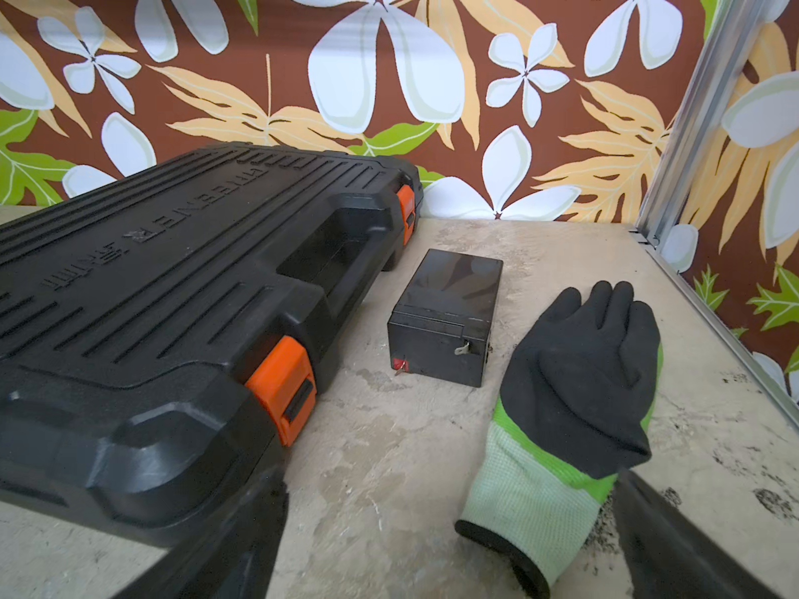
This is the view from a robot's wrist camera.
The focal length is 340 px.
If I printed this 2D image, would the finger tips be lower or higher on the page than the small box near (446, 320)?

lower

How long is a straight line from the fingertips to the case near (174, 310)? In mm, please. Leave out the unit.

178

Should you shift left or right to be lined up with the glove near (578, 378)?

right

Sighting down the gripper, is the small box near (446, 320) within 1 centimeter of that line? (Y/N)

N

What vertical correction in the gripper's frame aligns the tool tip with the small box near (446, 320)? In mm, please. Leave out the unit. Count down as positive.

27

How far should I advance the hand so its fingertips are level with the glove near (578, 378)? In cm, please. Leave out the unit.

12.1

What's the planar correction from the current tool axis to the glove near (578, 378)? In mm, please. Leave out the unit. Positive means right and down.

[91, 60]

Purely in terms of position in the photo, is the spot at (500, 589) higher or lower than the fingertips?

lower

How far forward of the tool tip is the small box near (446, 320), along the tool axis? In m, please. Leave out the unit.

0.136

